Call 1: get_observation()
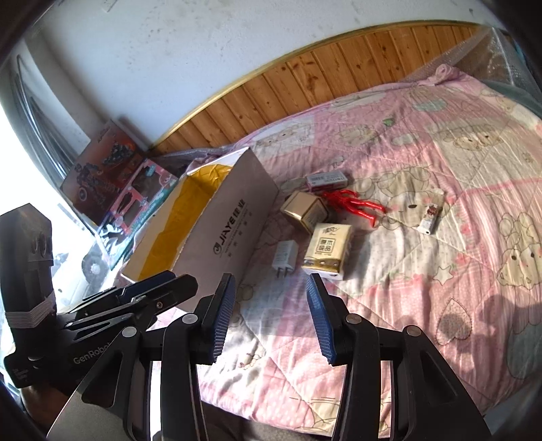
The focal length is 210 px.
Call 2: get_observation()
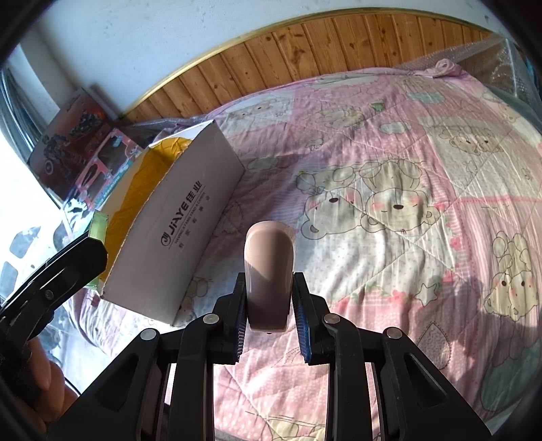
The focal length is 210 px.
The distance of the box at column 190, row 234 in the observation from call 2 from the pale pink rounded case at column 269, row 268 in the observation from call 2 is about 22 cm.
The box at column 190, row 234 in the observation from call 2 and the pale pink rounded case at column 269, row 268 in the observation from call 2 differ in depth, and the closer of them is the pale pink rounded case.
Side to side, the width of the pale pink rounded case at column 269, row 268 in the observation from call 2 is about 2 cm.
